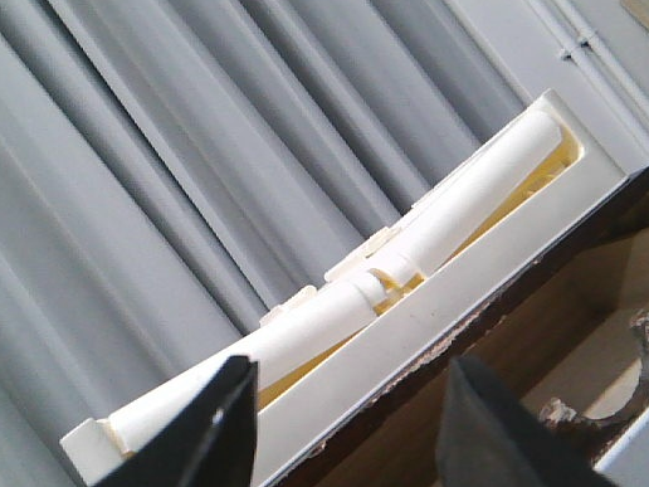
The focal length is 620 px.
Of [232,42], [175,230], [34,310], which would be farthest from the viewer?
[232,42]

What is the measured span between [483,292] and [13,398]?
66.5 cm

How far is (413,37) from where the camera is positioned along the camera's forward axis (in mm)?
1047

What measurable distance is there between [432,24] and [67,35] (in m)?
0.576

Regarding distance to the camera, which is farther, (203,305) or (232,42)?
(232,42)

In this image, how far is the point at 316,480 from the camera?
0.288 metres

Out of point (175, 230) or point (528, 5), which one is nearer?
point (175, 230)

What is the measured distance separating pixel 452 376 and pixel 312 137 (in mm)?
852

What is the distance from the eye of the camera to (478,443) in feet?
0.290

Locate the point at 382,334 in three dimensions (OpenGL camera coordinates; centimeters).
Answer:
(3.0, -4.6, -31.6)

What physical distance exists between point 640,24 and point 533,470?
1.208m

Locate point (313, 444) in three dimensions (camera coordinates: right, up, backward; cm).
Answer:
(-0.5, -9.5, -29.7)

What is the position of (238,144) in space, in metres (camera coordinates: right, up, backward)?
(-0.123, 0.142, -0.889)

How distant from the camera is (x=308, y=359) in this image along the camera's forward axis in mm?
309

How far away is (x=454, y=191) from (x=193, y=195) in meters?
0.554

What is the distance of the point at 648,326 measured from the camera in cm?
21.4

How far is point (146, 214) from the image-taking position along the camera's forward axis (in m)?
0.847

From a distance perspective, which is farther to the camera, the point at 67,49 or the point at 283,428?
the point at 67,49

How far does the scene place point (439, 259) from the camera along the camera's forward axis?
33.2 centimetres

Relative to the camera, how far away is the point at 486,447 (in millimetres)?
85

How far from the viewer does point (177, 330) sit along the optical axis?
2.675ft

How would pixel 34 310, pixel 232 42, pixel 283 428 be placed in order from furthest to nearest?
pixel 232 42 → pixel 34 310 → pixel 283 428

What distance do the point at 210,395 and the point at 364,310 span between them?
8.99 inches
